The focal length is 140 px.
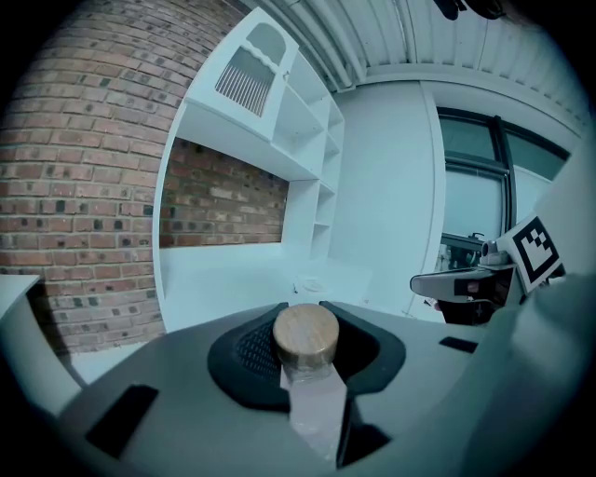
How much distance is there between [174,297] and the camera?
28.1 cm

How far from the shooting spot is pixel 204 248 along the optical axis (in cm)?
54.3

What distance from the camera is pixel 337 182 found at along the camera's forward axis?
98.7cm

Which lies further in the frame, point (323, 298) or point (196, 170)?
point (196, 170)

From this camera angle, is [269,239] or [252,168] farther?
[269,239]

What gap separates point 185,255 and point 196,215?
18.5 cm

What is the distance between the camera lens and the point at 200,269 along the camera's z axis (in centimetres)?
48.2

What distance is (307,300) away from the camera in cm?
41.7

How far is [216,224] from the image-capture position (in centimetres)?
63.4

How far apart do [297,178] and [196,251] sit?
660mm

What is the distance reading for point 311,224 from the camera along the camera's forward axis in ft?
2.630

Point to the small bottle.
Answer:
(309, 373)

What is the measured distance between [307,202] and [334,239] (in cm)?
44.3

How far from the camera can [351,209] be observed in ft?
3.516

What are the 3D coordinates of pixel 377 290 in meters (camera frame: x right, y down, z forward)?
(0.655, 0.441, 1.048)

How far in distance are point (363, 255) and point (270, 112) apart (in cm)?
107.8

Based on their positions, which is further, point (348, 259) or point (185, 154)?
point (348, 259)

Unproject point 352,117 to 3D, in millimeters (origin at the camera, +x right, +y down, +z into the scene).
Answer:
(518, -1168, 1075)
